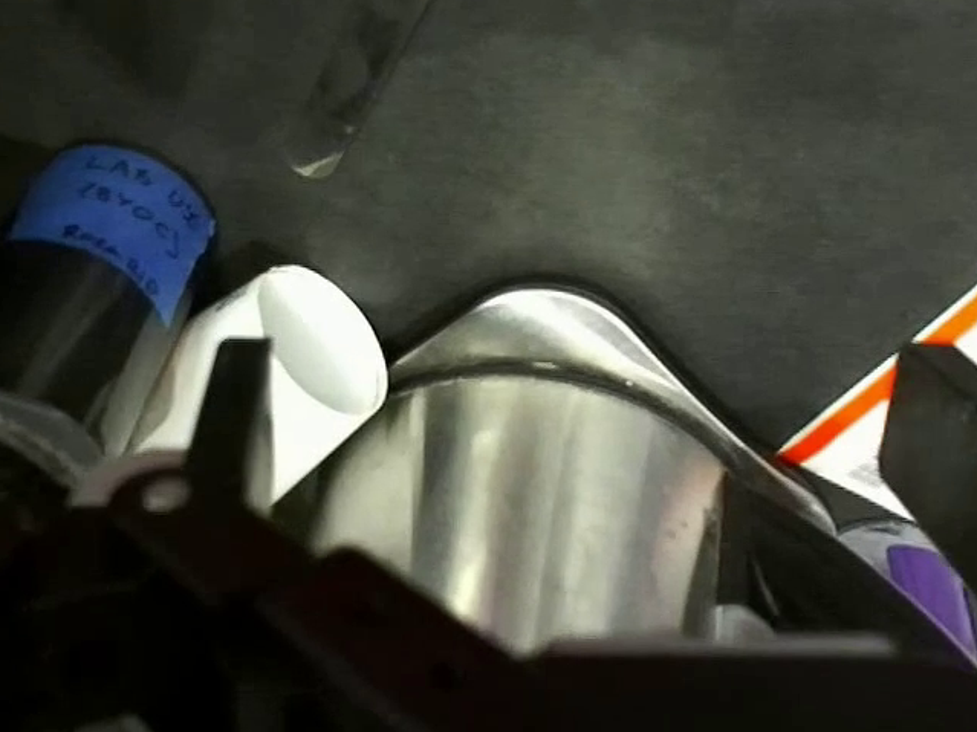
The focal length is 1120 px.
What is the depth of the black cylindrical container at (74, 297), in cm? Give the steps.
True size ≈ 5.5 cm
Edges: (3, 238), (178, 329)
Apparent size = √((178 − 3)² + (329 − 238)²) = 197 px
Distance from the camera = focal length × true size ÷ apparent size = 1120 × 5.5 ÷ 197 = 31.3 cm
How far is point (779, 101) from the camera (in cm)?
29.5
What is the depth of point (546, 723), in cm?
7.5
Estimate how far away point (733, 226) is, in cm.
32.3
